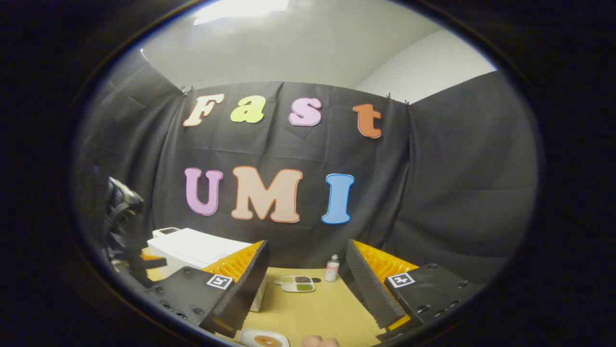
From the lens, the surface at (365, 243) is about 83cm away.
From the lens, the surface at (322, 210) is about 81cm away.
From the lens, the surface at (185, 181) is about 73cm away.
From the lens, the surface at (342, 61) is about 143cm away.
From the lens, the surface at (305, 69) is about 160cm away.
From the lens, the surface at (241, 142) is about 80cm away.
